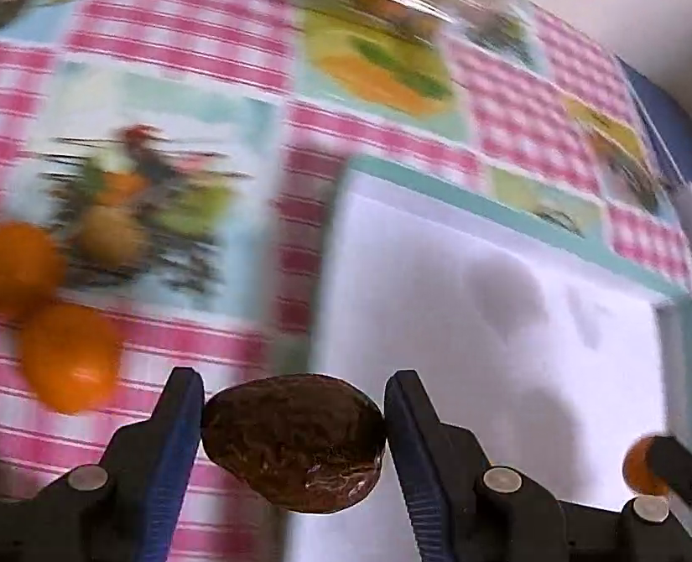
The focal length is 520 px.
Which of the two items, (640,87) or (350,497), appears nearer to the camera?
(350,497)

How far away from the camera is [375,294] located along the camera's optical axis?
9.40 inches

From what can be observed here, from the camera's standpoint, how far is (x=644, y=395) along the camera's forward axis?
1.003 feet

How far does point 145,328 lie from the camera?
192 mm

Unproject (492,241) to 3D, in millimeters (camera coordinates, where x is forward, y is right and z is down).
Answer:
(281, 83, -21)

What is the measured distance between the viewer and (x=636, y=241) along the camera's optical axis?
0.352 meters

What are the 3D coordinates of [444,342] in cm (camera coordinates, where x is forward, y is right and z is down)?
(24.6, 4.8, 3.0)

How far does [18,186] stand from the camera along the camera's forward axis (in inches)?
7.28

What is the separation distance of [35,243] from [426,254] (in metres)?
0.181

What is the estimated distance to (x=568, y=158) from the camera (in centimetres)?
34.6

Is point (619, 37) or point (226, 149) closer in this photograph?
point (226, 149)

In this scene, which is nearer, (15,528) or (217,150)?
(15,528)

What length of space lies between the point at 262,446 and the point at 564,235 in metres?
0.232

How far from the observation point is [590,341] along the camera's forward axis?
29.6 cm

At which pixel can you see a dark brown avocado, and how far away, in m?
(293, 452), 0.106 m

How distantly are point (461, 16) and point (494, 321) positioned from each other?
0.639 ft

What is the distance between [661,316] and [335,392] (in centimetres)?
33.3

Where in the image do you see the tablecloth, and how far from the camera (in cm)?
(179,16), 24.6 cm

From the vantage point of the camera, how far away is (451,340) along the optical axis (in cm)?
24.9
